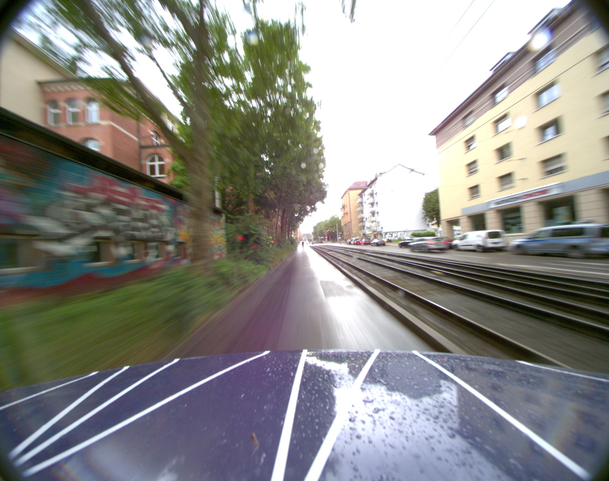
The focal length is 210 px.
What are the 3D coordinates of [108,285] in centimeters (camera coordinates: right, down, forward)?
(-656, 141, 712)

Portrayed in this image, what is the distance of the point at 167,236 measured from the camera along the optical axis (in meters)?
10.2

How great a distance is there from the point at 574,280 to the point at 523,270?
5.49ft

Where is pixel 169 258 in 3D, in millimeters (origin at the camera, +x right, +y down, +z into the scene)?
(-6574, 782, 10365)

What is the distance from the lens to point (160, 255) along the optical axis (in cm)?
1008

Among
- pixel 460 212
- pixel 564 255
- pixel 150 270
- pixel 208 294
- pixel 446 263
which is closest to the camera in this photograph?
pixel 208 294

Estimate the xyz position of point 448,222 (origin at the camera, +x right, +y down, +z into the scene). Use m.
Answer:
(19.27, -2.76, 28.88)

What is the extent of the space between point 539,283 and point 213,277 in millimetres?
9257

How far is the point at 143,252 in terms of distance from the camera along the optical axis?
876 centimetres

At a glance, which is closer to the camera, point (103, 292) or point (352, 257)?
point (103, 292)

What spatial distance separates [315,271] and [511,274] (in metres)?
7.46

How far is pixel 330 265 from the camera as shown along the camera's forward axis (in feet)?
43.2

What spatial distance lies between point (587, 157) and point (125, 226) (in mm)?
26757

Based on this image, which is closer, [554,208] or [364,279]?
[364,279]

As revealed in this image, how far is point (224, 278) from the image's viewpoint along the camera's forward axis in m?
6.09

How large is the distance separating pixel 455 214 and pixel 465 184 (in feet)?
12.9

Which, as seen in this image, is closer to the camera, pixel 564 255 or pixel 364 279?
pixel 364 279

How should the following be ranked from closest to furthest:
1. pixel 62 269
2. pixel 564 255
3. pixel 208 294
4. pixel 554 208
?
pixel 208 294 < pixel 62 269 < pixel 564 255 < pixel 554 208

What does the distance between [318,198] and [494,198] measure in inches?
712

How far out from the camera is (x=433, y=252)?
1846 centimetres

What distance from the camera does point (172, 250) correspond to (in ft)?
34.6

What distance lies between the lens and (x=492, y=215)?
21.8 meters

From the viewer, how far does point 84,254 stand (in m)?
6.43
